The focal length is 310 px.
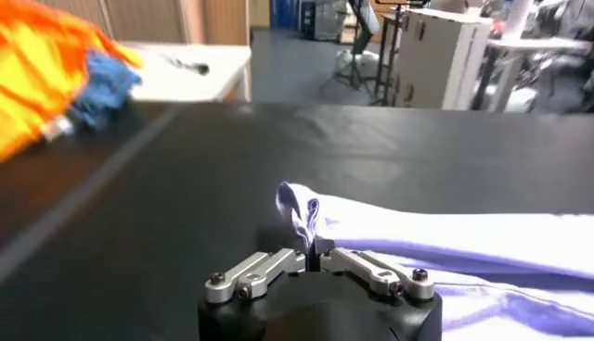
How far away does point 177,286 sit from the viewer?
0.772ft

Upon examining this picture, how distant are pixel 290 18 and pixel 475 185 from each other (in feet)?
23.77

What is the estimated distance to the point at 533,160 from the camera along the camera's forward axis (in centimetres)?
41.0

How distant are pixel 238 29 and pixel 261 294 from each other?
199.3 cm

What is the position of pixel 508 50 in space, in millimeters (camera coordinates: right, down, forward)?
(828, -476, 1185)

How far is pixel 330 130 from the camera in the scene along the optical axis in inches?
18.86

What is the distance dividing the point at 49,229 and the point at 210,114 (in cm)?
29.9

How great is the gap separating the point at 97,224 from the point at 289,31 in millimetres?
7087

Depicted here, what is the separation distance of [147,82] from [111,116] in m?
0.21

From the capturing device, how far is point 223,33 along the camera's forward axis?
1.98m

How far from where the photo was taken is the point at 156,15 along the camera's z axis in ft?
5.38

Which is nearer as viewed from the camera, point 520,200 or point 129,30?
point 520,200

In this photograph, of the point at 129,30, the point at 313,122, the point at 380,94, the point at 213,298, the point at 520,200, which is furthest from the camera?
the point at 380,94

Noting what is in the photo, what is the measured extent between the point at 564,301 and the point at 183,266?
287mm

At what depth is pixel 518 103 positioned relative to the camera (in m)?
2.52

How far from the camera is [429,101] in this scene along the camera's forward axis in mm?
1387

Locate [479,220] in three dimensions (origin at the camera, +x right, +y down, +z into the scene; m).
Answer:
(0.169, 0.045, 0.281)

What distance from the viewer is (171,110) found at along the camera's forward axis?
541mm

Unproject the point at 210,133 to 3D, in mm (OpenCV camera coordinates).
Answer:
(-132, -58, 463)

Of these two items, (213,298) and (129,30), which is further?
(129,30)

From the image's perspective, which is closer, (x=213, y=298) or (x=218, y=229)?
(x=213, y=298)

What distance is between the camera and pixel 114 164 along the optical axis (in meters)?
0.38

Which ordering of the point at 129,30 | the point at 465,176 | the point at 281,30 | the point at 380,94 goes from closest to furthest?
the point at 465,176, the point at 129,30, the point at 380,94, the point at 281,30
